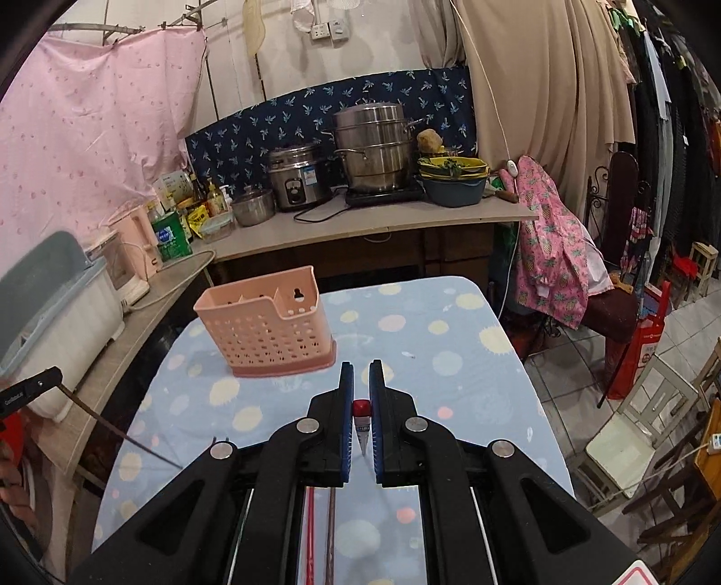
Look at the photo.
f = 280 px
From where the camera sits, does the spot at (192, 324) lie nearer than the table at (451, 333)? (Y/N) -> N
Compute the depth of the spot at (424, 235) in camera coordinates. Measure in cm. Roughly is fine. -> 92 centimetres or so.
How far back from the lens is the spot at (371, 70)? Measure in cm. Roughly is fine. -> Roughly 100 centimetres from the viewpoint.
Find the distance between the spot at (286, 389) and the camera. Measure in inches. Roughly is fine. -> The camera is 16 inches from the spot at (286, 389).
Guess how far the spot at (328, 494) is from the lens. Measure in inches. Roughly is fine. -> It's roughly 10 inches from the lens.
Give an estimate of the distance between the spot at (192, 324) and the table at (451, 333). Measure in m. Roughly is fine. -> Approximately 0.60 metres.
